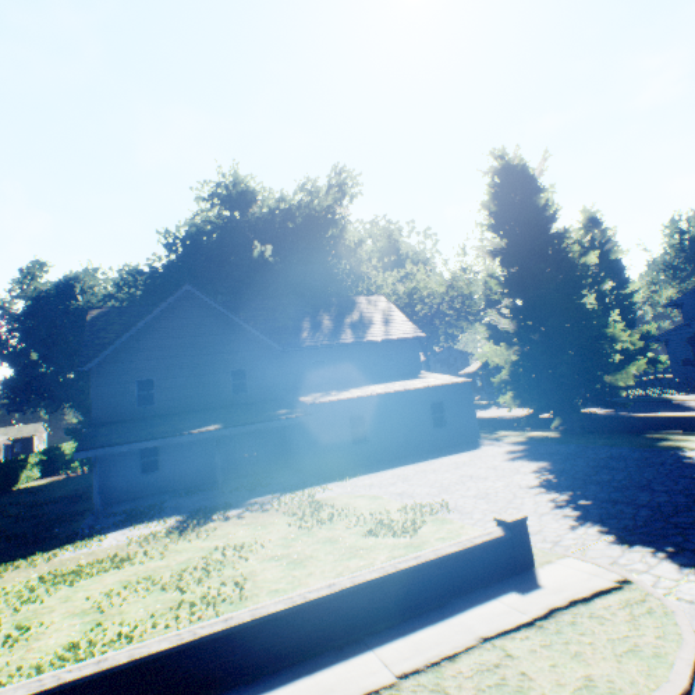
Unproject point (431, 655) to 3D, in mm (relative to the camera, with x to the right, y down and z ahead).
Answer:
(1116, 4051, 6252)

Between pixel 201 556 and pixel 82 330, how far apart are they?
6001cm

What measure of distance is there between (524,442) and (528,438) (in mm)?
1388

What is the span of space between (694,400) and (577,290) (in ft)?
47.2

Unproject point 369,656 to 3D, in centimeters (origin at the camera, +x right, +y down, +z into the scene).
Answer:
(31, 418, 645)

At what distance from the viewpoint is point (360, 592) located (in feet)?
23.6

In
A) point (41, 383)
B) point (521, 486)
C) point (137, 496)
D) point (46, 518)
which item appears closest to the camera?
point (521, 486)

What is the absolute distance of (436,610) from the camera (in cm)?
739

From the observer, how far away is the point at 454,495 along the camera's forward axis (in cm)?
1467

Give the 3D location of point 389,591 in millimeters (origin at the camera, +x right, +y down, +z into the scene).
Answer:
(668, 3819, 7382)

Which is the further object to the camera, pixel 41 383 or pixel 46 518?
pixel 41 383

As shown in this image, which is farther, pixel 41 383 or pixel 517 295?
pixel 41 383

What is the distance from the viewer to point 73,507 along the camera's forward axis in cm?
2356

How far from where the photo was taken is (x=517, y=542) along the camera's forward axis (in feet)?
27.5

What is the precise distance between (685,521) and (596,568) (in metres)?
3.27

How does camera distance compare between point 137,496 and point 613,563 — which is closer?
point 613,563

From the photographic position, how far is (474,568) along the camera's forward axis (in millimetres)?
8007

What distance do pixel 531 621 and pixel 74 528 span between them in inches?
710

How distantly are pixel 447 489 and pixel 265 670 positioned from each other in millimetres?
10124

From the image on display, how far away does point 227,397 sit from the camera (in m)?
26.3

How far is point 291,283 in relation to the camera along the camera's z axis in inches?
1495

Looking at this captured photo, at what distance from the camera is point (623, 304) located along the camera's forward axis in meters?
60.5

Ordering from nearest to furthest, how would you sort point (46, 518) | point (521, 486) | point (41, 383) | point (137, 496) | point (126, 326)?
point (521, 486) → point (46, 518) → point (137, 496) → point (126, 326) → point (41, 383)
